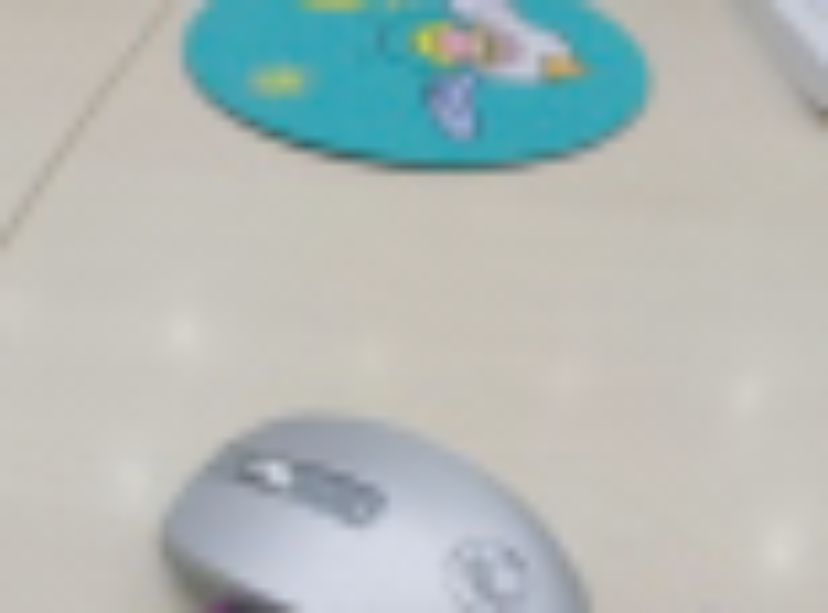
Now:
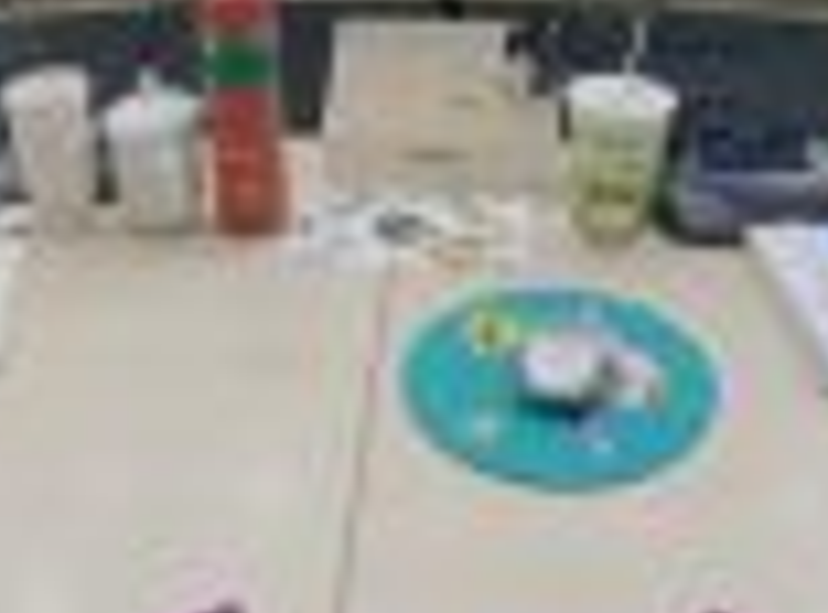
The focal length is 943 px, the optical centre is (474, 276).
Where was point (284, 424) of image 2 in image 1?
[11, 67]
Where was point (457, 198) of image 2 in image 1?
out of view
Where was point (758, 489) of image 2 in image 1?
[700, 207]
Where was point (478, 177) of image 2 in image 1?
out of view
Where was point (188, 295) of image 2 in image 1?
out of view
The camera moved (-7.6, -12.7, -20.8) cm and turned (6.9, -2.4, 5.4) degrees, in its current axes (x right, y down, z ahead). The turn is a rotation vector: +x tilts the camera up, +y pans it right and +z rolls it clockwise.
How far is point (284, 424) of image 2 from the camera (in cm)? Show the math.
In image 1: (11, 67)
Lens distortion: too large to triangulate
Depth ≈ 61.3 cm
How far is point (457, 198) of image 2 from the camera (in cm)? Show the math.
In image 1: out of view, so can't triangulate
Depth ≈ 88.4 cm
